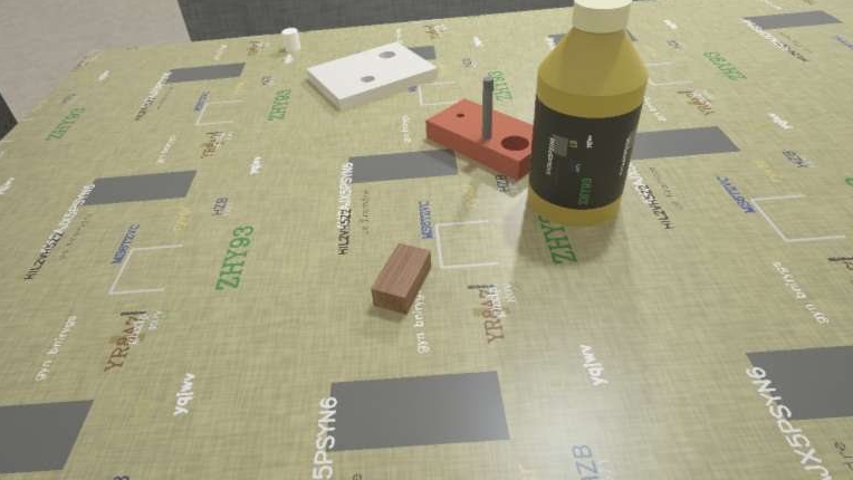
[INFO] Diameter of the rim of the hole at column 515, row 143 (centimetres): 2.2
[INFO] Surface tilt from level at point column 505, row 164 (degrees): 90
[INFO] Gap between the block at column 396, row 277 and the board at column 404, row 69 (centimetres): 21.3
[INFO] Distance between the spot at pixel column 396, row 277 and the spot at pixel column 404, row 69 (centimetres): 28.8
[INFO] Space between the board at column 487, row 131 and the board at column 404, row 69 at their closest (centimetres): 7.8
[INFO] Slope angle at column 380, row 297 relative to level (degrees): 89
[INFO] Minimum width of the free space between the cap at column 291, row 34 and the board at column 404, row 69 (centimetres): 7.8
